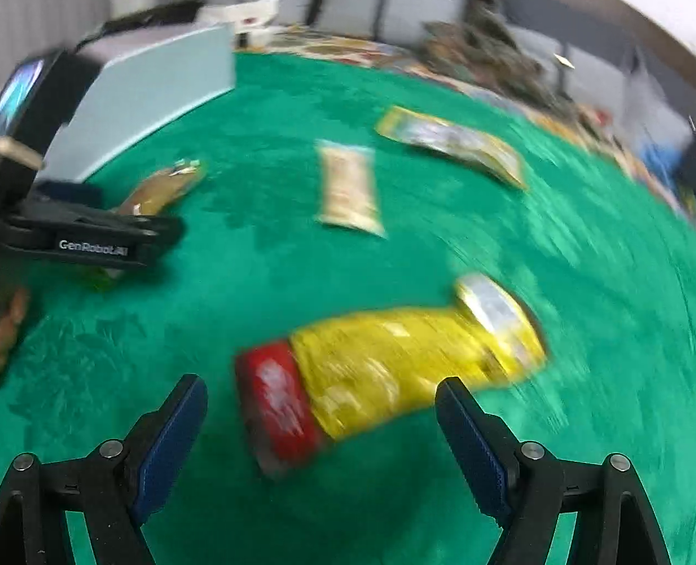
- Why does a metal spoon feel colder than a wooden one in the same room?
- Metal conducts heat away from your hand faster than wood does.
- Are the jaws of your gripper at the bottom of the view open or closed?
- Open
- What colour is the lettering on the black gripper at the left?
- The lettering is white.
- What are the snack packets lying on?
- They are lying on a green cloth-like surface.
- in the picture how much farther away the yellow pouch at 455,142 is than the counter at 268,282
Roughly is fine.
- 99 mm
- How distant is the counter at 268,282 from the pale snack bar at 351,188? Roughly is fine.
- 90 mm
